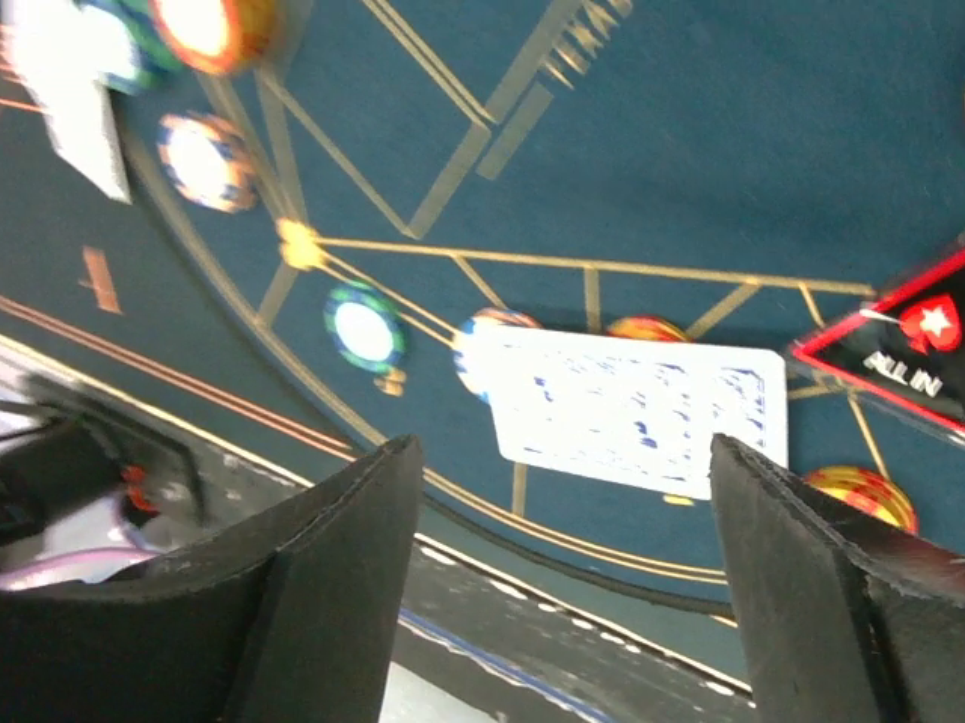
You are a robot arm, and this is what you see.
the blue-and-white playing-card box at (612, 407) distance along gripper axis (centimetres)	7.5
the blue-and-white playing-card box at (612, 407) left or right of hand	right
